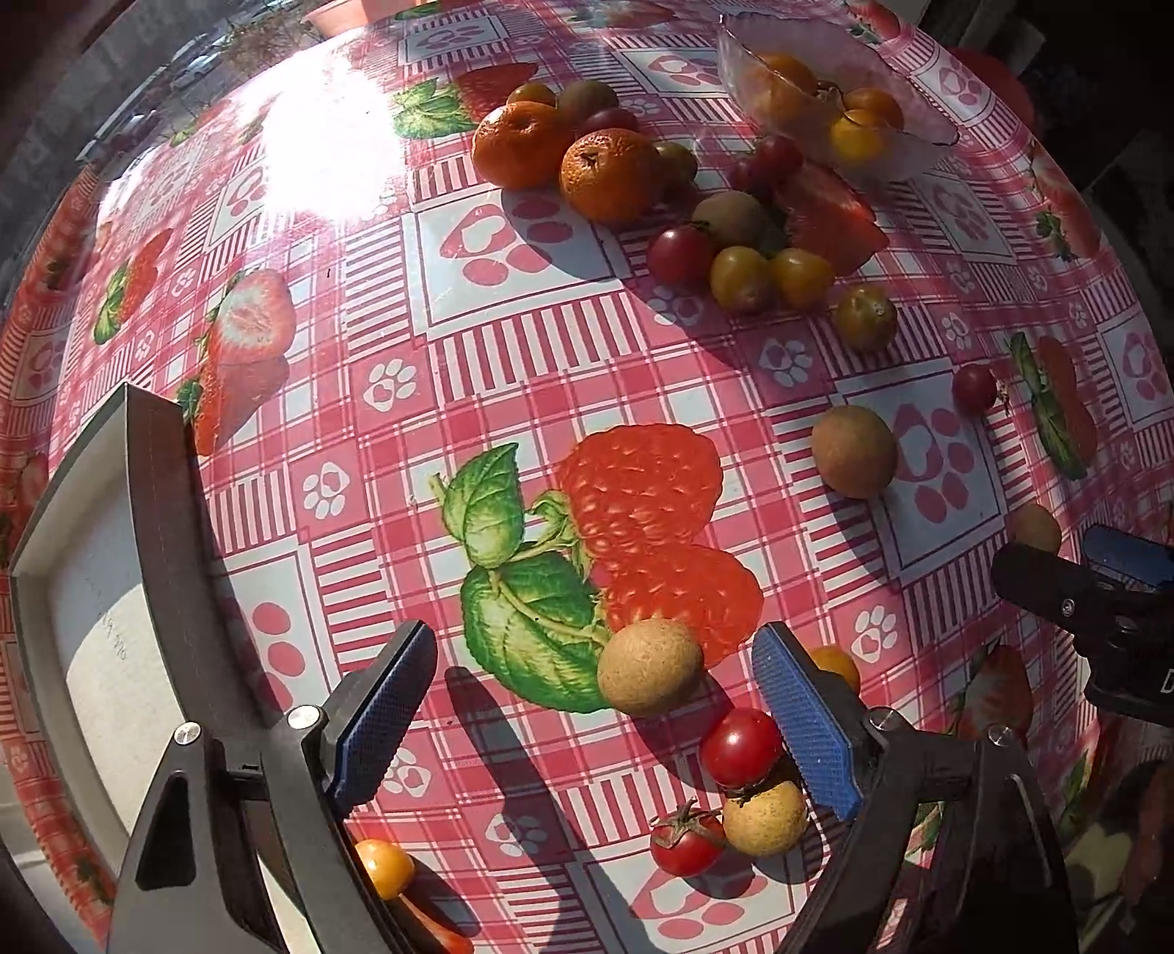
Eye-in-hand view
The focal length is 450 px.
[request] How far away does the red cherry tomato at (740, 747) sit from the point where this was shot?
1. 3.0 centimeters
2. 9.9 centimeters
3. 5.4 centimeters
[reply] 2
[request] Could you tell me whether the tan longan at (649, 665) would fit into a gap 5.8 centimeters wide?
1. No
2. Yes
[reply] 2
